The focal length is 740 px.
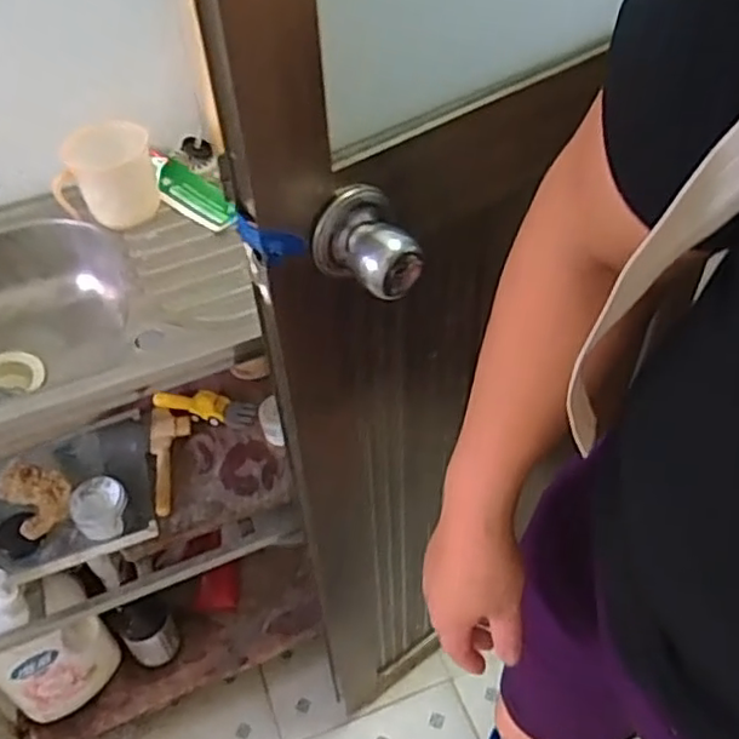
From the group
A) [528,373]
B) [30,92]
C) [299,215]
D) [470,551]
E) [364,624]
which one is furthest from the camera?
[364,624]

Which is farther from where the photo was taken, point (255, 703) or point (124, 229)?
point (255, 703)

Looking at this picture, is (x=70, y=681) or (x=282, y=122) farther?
(x=70, y=681)

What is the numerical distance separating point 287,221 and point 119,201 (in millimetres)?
395

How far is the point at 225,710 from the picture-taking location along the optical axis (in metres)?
1.180

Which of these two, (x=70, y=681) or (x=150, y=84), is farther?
(x=70, y=681)

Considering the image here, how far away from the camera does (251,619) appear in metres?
1.158

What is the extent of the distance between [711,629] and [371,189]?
34.7cm

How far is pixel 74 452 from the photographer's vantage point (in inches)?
42.99

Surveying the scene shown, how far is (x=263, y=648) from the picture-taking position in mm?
1120

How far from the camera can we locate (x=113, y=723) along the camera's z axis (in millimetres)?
1056

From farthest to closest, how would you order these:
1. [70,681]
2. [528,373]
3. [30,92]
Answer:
[70,681] → [30,92] → [528,373]

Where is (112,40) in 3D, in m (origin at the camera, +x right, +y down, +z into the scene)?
(-0.305, -0.389, 0.871)

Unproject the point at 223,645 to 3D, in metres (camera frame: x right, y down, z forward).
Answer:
(-0.222, 0.419, 1.120)

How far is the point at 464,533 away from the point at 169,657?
0.776 m

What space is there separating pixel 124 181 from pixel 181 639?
0.675 m

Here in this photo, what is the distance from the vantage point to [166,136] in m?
0.972

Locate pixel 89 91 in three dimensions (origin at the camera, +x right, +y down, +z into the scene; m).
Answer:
(-0.347, -0.344, 0.910)

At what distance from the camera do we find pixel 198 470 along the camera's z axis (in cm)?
104.3

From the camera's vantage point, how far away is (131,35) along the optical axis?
2.857ft

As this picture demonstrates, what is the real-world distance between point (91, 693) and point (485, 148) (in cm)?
93.3

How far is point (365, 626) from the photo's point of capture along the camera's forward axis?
115.3cm

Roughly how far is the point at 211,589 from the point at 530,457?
84.7cm
